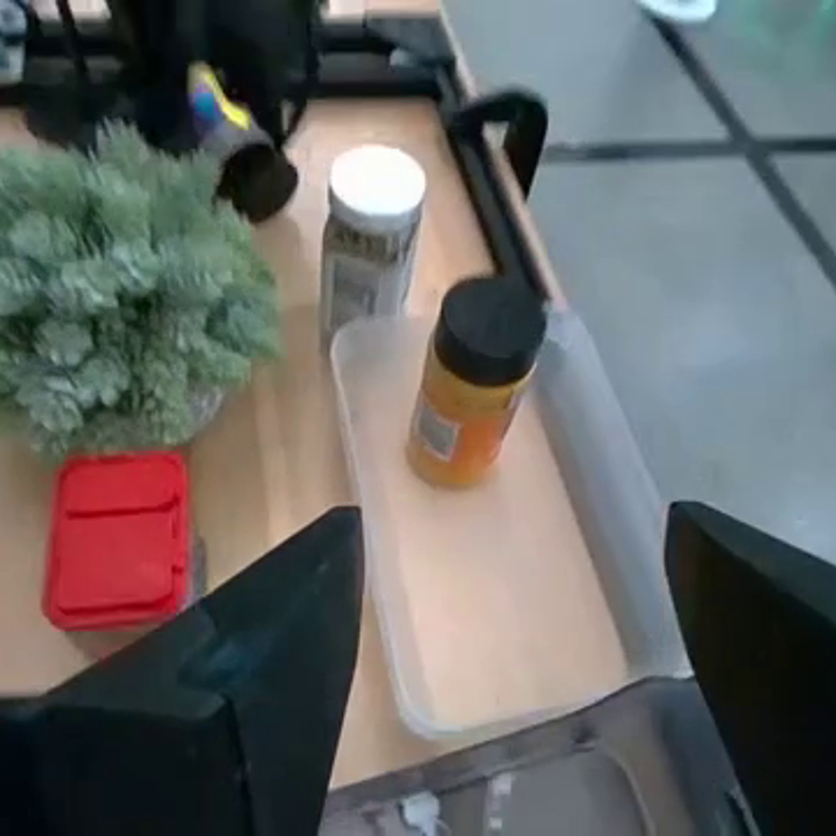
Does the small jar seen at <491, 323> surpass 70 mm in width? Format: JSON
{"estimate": false}
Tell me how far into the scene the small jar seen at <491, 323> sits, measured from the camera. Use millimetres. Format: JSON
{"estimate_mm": 306}
